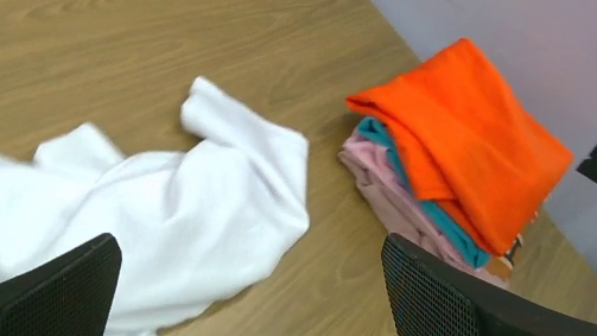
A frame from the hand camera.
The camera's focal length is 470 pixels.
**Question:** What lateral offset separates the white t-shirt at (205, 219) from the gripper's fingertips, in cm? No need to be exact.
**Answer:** left: 4 centimeters

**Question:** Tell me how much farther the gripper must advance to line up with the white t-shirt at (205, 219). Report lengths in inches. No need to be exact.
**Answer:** 5 inches

